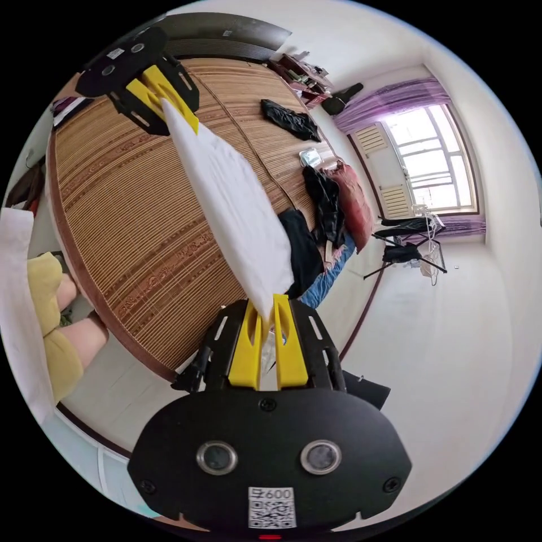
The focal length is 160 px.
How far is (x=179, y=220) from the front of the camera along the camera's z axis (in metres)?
0.369

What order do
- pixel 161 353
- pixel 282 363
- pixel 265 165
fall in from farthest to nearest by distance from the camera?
pixel 265 165, pixel 161 353, pixel 282 363

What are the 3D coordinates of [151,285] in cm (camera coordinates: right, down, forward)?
(-28.4, 1.7, 32.7)

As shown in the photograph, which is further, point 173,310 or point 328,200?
point 328,200

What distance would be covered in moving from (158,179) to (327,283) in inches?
29.45

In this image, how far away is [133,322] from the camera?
29.5 centimetres

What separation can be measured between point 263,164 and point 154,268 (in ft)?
1.675

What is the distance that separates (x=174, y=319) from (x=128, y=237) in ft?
0.789

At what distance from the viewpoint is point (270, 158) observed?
0.521 metres

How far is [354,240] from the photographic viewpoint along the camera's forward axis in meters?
0.837

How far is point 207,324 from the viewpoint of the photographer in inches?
16.01

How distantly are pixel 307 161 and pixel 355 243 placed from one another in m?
0.527

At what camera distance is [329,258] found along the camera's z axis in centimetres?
70.9

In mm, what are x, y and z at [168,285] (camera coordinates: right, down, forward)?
(-247, 17, 350)

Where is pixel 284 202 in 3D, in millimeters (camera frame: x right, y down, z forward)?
(60, -280, 542)

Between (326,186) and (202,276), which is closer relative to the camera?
(202,276)

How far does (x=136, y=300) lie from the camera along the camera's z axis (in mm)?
304

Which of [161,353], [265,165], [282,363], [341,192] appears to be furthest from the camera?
[341,192]

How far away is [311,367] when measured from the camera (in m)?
0.062

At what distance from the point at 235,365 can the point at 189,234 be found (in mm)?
404

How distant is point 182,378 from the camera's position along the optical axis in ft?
1.091

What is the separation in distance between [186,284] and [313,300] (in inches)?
19.38

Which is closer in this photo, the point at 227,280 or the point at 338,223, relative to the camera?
the point at 227,280
